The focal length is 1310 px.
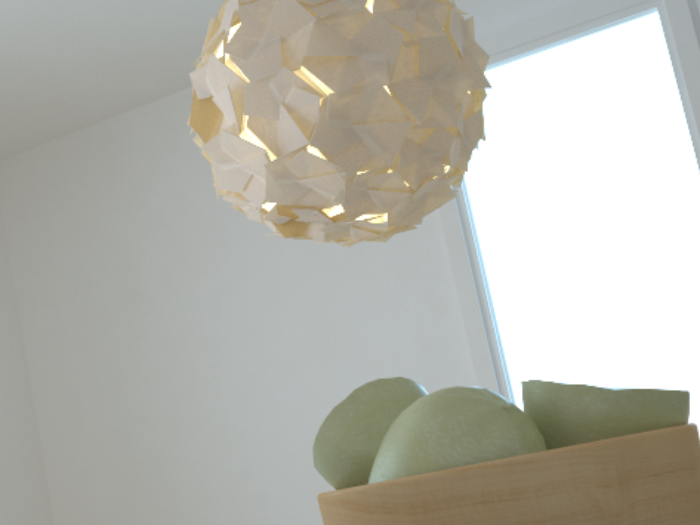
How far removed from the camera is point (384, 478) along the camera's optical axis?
0.67 m

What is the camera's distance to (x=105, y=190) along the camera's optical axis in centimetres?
517

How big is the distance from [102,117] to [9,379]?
1.12 m

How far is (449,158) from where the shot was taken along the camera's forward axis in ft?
8.74

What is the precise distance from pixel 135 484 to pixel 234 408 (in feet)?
1.76

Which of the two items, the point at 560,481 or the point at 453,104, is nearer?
the point at 560,481

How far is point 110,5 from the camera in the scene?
13.4 feet

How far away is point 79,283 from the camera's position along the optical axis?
520 cm

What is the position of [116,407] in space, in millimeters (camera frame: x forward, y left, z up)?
(5081, 919, -571)

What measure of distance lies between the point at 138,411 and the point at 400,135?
2.76m

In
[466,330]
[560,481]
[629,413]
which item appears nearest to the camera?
[560,481]

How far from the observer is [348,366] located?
4676 millimetres

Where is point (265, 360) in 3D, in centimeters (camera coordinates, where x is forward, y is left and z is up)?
(482, 31, -36)

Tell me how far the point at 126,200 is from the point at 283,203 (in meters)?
2.60

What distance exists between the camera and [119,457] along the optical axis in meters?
5.06

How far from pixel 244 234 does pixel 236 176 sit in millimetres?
2207

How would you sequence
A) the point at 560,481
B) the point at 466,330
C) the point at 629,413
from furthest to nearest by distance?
the point at 466,330, the point at 629,413, the point at 560,481

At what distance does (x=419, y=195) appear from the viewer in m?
2.71

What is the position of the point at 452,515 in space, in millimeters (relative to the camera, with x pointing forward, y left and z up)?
(631, -48, -121)

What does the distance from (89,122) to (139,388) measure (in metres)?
1.09

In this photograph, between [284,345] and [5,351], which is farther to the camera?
[5,351]

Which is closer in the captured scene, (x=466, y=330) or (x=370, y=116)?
(x=370, y=116)

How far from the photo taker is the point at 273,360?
480 centimetres
